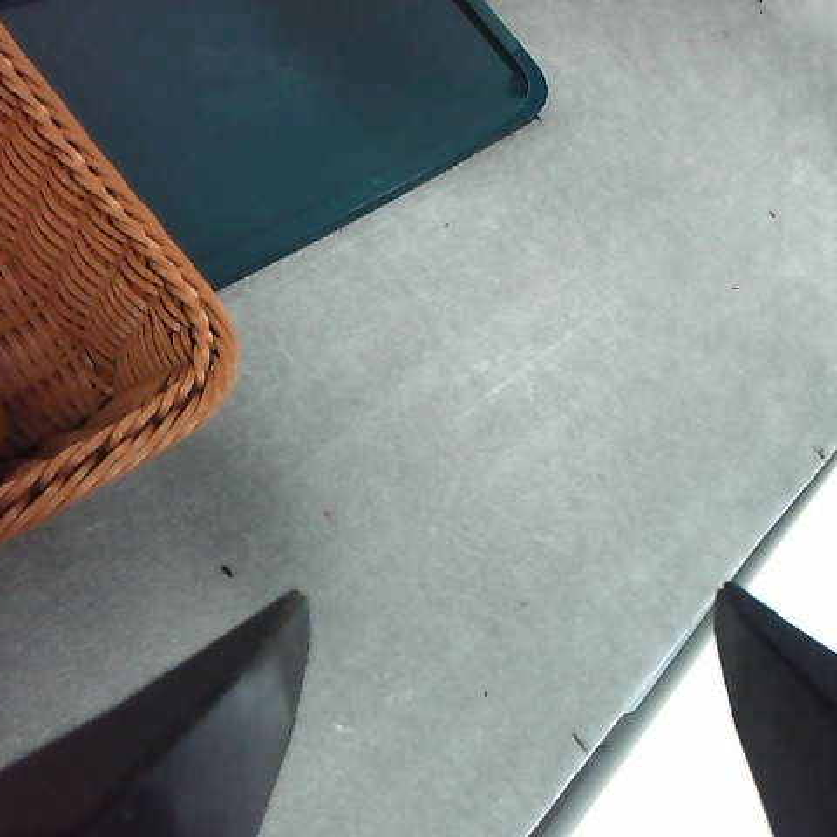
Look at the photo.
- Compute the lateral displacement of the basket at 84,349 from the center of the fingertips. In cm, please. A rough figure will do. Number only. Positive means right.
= -16
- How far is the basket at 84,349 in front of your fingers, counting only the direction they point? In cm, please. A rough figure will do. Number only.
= 18
